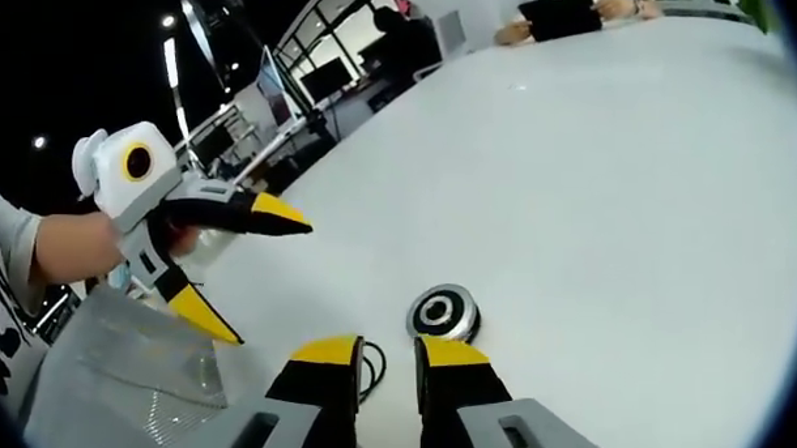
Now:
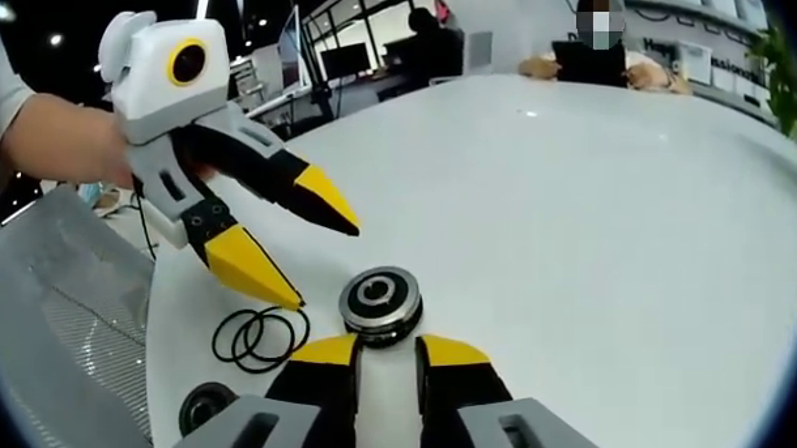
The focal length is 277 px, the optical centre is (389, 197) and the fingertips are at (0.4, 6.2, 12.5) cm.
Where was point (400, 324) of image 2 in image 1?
[465, 334]
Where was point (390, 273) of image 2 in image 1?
[443, 291]
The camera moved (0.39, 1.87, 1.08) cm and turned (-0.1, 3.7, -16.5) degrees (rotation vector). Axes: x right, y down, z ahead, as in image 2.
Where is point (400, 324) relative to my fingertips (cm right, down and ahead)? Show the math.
Match in image 1: (465, 334)
Lens distortion: too large to triangulate
Estimated depth ≈ 12.1 cm
Right of the camera ≈ 0.5 cm
Down from the camera ≈ 6.0 cm
From the fingertips = (right, down, depth) − fingertips = (0.5, 6.0, 12.1) − (0.4, 6.2, 12.5) = (0.1, -0.2, -0.4) cm
Between the fingers? yes
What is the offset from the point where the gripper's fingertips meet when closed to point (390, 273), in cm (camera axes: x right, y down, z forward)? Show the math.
Match in image 1: (443, 291)
Lens distortion: too large to triangulate
Estimated depth ≈ 14.1 cm
Right of the camera = (x − centre x) × depth ÷ focal length = (390 − 389) × 14.1 ÷ 277 = 0.1 cm
Down from the camera = (y − centre y) × depth ÷ focal length = (273 − 197) × 14.1 ÷ 277 = 3.9 cm
From the fingertips = (right, down, depth) − fingertips = (0.1, 3.9, 14.1) − (0.4, 6.2, 12.5) = (-0.3, -2.3, 1.6) cm
Between the fingers? no
